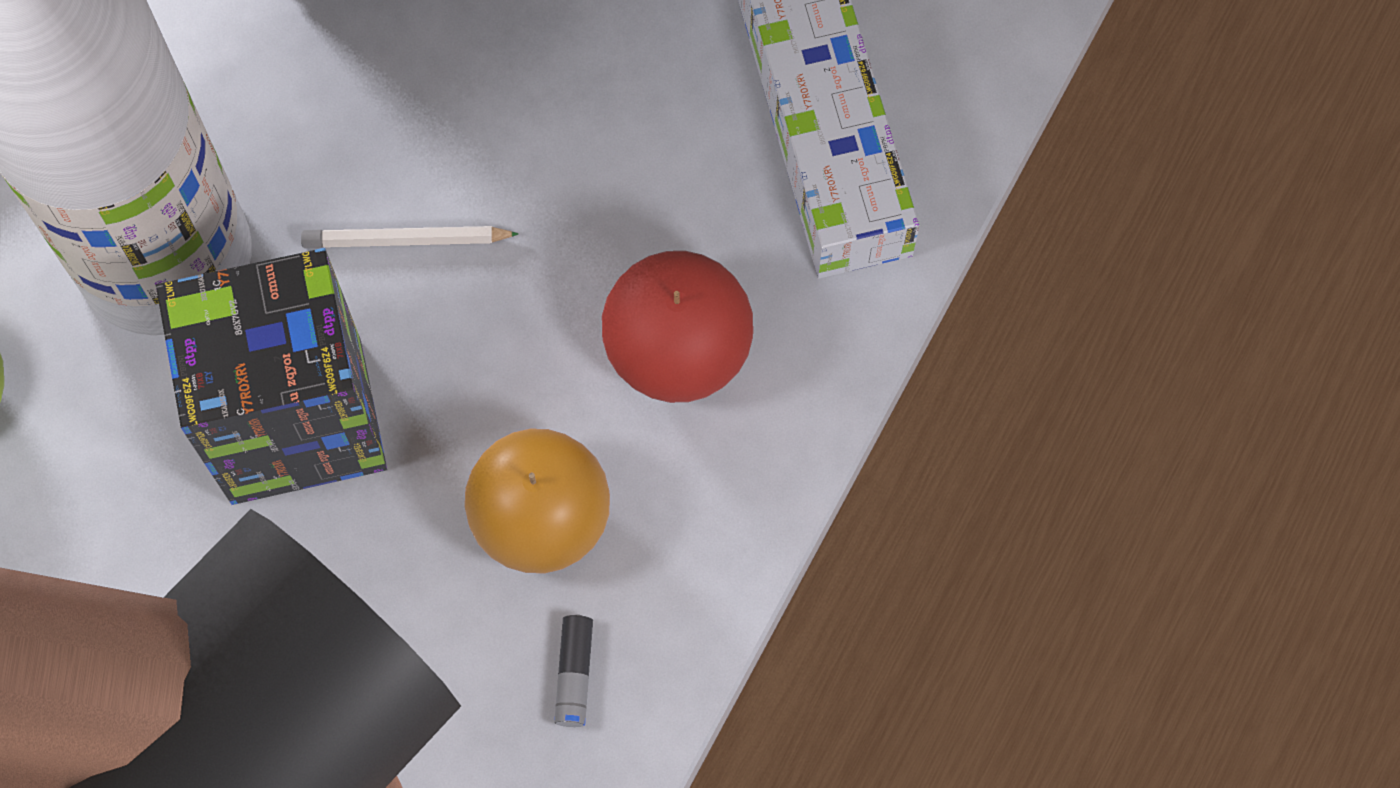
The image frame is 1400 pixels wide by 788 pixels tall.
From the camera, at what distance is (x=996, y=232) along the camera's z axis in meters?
2.119

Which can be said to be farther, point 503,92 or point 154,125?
point 503,92

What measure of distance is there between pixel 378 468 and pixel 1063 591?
991 millimetres

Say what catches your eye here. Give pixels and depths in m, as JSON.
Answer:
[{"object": "pencil", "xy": [403, 236], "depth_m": 1.181}, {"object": "box", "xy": [271, 376], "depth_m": 1.039}]

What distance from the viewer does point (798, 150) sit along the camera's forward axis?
45.66 inches

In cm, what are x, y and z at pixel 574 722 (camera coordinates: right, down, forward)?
(-5.7, 15.0, 109.9)

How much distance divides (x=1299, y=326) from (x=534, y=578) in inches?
44.83

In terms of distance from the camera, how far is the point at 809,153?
3.803 ft

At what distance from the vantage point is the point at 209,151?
1086 millimetres

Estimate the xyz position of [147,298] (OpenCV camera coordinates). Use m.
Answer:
(-0.259, -0.045, 1.127)

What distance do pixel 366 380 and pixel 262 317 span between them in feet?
0.340

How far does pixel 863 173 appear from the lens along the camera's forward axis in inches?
45.51

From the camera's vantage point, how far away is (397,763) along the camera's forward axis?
2.551 feet

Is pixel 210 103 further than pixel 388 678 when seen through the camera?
Yes

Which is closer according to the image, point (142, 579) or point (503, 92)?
point (142, 579)

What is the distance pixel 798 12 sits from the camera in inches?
46.61

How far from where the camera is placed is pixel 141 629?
748mm

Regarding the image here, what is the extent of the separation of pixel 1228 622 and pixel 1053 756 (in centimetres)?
18.9
